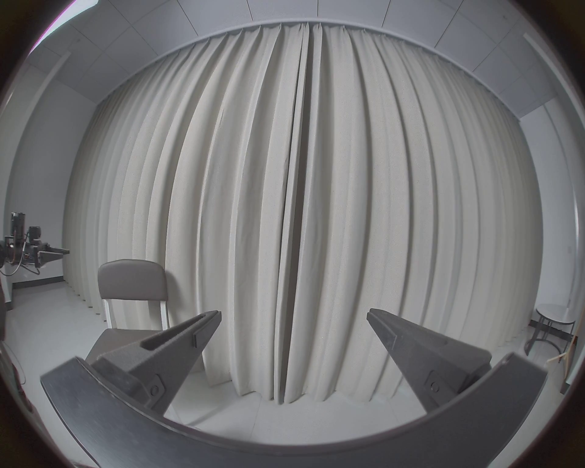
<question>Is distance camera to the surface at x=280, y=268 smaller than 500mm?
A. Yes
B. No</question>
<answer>B</answer>
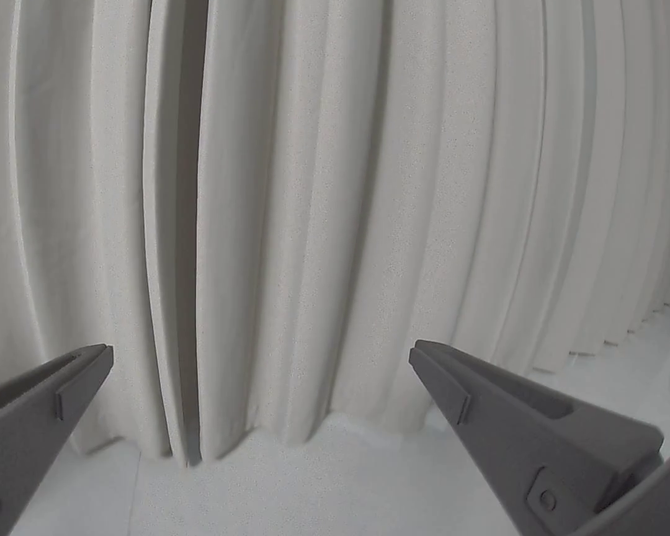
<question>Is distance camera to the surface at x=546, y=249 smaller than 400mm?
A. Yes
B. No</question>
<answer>B</answer>
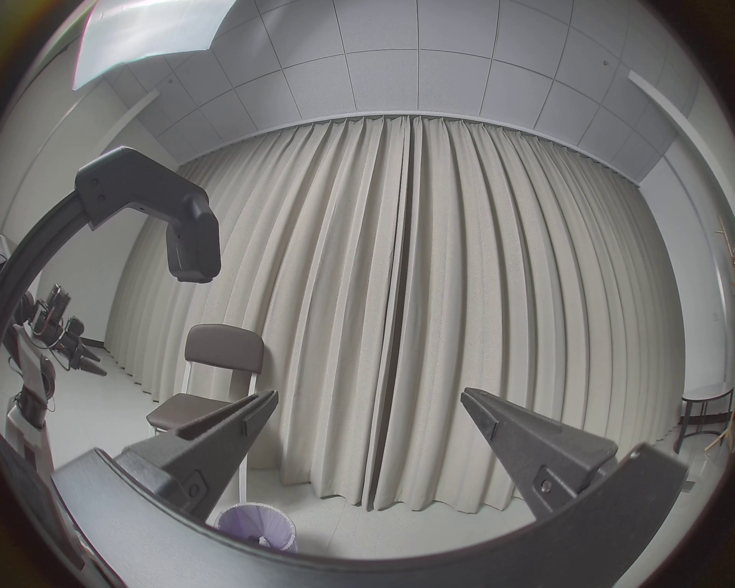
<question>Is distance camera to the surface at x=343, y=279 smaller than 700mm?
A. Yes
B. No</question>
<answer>B</answer>
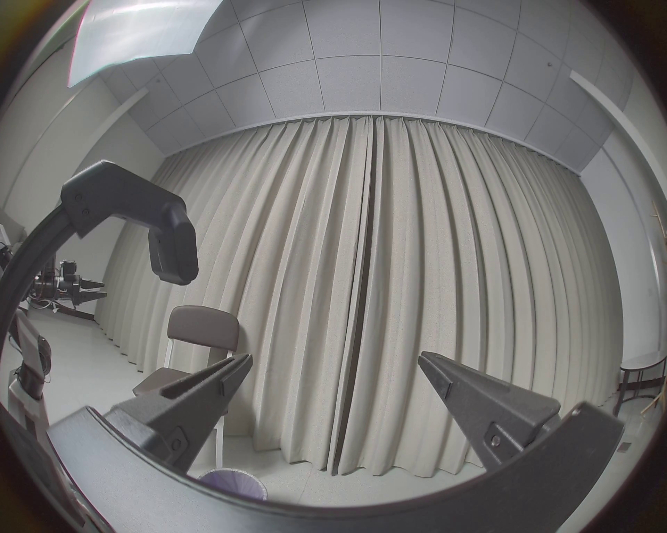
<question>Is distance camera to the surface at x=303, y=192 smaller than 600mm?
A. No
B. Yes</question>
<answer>A</answer>
